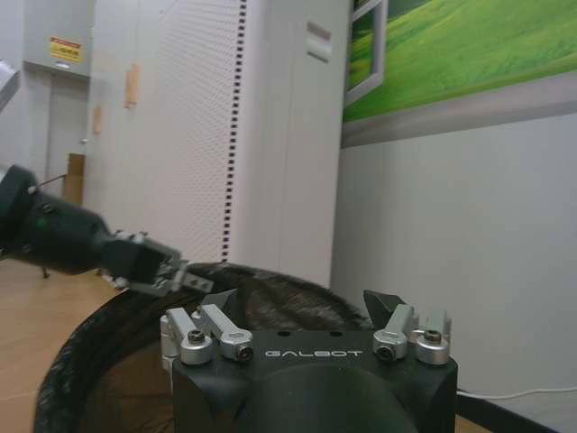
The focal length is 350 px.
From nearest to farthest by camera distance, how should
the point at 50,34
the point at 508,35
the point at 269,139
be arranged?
the point at 269,139 → the point at 508,35 → the point at 50,34

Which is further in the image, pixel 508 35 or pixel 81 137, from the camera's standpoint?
pixel 81 137

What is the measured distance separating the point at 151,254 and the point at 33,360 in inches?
38.73

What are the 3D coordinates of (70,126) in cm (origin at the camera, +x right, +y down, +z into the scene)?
(-162.6, -70.9, 267.7)

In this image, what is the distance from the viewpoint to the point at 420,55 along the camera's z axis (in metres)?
0.956

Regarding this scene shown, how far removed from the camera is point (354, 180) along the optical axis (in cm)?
113.2

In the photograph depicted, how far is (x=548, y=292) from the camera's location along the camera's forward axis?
704 millimetres

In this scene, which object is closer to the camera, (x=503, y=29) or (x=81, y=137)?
(x=503, y=29)

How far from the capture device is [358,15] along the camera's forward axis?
114.3cm

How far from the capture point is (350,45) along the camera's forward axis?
1167 millimetres

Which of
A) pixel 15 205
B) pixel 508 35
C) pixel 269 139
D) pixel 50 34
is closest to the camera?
pixel 15 205

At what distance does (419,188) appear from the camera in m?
0.946

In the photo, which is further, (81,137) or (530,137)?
(81,137)

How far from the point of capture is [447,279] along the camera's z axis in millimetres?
874

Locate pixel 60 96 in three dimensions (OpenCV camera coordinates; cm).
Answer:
(-167.6, -93.0, 263.5)

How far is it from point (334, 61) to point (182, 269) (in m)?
0.695

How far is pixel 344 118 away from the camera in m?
1.175

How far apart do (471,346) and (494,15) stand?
0.772 meters

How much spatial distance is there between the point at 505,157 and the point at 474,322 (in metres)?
0.384

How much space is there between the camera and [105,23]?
195.1 cm

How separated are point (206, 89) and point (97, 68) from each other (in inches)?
67.68

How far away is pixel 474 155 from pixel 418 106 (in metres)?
0.217

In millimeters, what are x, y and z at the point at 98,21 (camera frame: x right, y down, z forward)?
(-1123, -1207, 2126)
